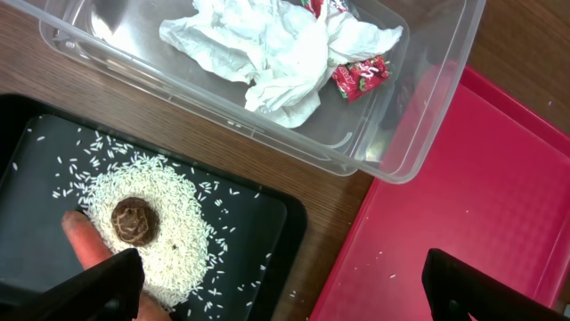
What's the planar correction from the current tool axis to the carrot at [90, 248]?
left 0.166 metres; down 0.102 metres

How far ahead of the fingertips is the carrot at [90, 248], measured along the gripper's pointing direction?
0.116 metres

